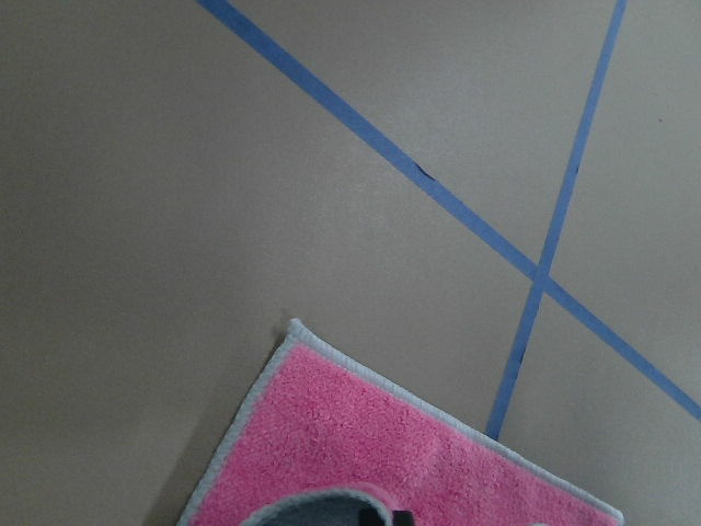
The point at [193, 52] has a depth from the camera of 8.1 in.
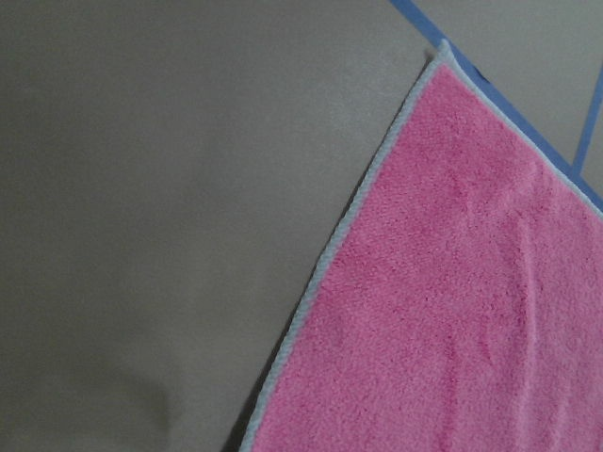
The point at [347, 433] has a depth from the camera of 7.5 in.
